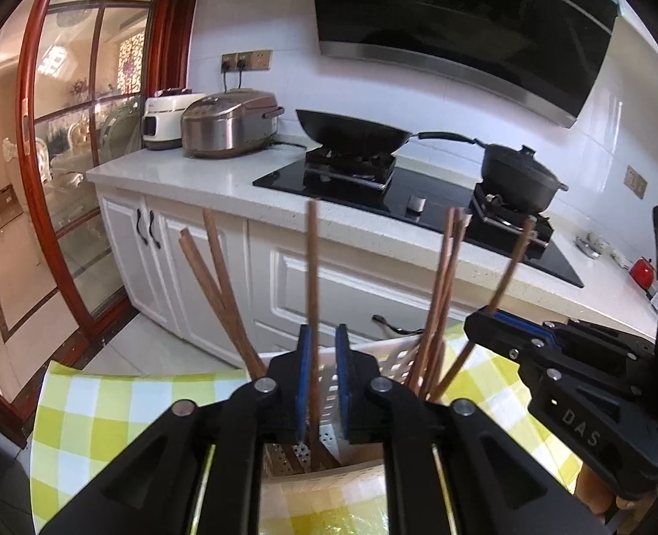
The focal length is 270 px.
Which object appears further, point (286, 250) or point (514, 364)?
point (286, 250)

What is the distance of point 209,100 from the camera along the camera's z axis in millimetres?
641

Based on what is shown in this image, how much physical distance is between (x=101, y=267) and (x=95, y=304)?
7.97 inches

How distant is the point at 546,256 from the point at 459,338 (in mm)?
346

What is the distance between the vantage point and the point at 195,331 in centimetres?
91.4

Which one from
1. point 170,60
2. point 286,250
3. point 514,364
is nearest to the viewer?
point 514,364

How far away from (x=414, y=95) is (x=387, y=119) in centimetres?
14.0

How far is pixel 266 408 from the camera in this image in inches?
2.86

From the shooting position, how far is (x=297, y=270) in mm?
568

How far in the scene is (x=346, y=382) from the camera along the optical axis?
0.279 feet

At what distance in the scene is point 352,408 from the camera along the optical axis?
7.5 cm

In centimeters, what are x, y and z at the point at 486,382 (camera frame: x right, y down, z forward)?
(23.1, 16.7, 31.8)

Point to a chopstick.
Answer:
(312,265)

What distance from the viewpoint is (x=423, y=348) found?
0.179 m

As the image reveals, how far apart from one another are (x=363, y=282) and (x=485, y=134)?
2.361ft

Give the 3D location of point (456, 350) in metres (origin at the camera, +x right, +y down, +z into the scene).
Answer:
(0.197, 0.127, 0.367)

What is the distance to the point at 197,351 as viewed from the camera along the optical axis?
1041 millimetres

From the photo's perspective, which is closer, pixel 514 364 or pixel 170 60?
pixel 514 364
